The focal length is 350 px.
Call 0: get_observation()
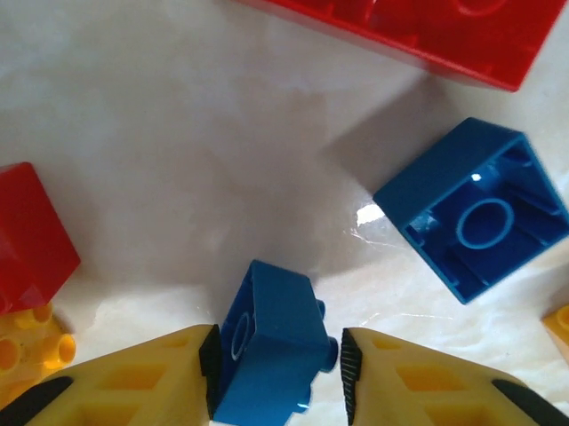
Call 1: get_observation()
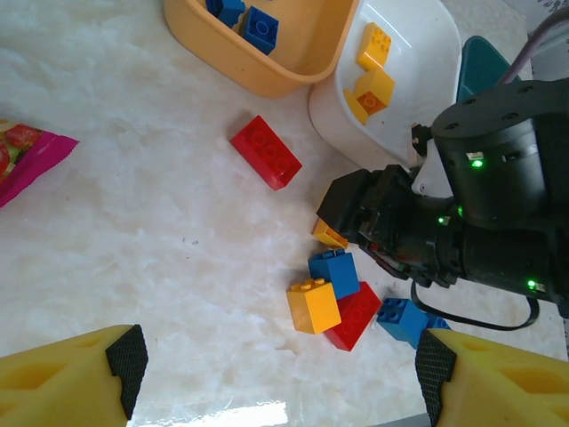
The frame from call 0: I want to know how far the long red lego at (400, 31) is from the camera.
Close to 0.062 metres.

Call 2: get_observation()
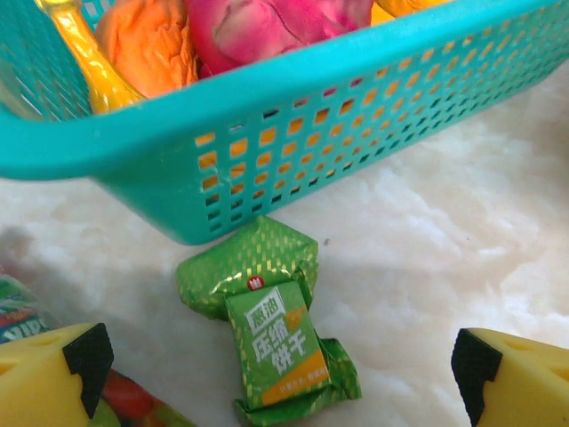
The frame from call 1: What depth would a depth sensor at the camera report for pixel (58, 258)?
Depth: 0.243 metres.

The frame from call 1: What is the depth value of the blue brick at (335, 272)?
Close to 0.327 metres.

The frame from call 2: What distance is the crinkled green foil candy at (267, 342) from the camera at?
Close to 0.131 metres.

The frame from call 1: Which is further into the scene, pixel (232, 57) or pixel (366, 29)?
Pixel (366, 29) is further away.

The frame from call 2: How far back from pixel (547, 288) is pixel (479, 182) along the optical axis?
Around 0.037 metres, I think.

